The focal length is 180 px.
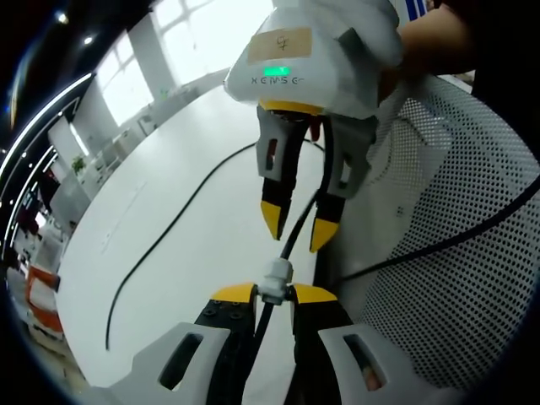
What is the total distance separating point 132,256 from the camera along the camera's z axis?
0.307m

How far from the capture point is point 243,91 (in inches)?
2.37

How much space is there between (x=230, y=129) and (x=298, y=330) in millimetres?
637

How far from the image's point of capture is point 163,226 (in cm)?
34.4

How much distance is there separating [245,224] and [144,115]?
3.316 metres

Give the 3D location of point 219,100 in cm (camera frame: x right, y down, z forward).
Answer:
(-34.9, -69.4, 101.2)

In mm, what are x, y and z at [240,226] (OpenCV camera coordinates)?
(-54, 37, 298)

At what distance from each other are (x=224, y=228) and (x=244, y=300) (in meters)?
0.228

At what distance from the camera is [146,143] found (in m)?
0.890

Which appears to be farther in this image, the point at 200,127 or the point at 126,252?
the point at 200,127

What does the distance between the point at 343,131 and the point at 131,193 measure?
68.2 centimetres

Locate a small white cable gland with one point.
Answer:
(276, 283)

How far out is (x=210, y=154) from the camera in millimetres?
495

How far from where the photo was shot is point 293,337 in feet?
0.557

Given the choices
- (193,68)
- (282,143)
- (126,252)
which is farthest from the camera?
(193,68)

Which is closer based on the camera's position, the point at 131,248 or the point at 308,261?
the point at 308,261

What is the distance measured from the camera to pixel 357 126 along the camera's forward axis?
0.096 m

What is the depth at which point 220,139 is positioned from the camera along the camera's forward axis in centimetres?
55.0
